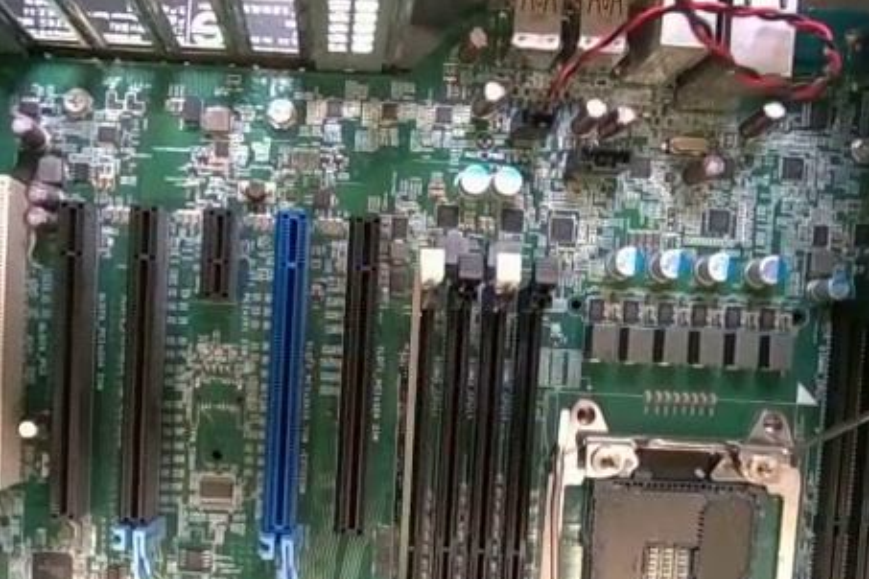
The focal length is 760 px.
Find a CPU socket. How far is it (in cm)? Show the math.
Location: (672, 566)
Edge pixels: (542, 548), (795, 565)
Apparent span = sqrt((795 - 542)**2 + (565 - 548)**2) = 254 px
Actual span ~ 7.7 cm
Depth = focal length * actual span / apparent span = 760 * 7.7 / 254 = 23.0 cm
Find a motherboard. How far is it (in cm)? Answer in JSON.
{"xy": [202, 449], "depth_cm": 22.0}
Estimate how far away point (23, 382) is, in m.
0.216
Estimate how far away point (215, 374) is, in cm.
21.9
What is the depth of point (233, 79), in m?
0.214
